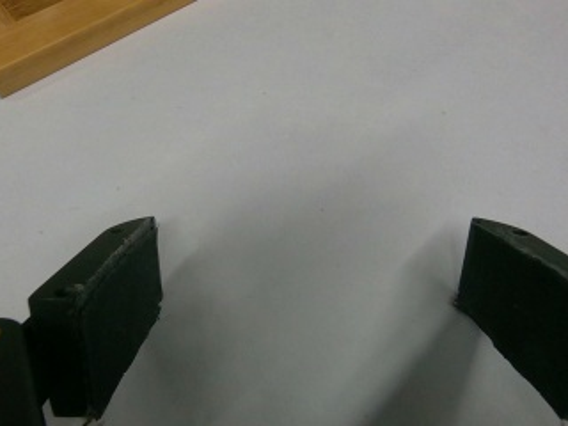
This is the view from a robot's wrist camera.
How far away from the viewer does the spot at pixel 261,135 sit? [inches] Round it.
Close to 5 inches.
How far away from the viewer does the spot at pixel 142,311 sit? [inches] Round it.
Close to 3 inches.
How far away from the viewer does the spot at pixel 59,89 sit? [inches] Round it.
Close to 5 inches.
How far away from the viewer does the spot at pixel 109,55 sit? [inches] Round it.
Close to 6 inches.
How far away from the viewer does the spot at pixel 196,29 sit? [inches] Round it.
Close to 6 inches.
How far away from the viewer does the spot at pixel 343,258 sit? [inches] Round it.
Close to 4 inches.
